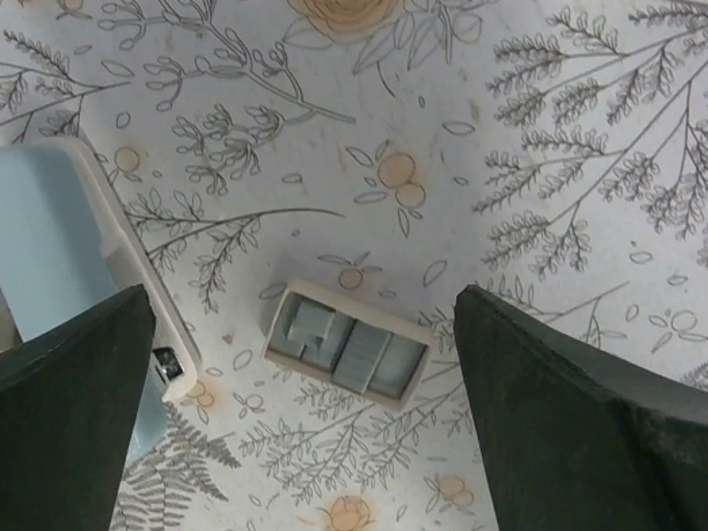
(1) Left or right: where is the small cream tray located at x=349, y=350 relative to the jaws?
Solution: right
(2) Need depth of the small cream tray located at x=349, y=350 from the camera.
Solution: 20 centimetres
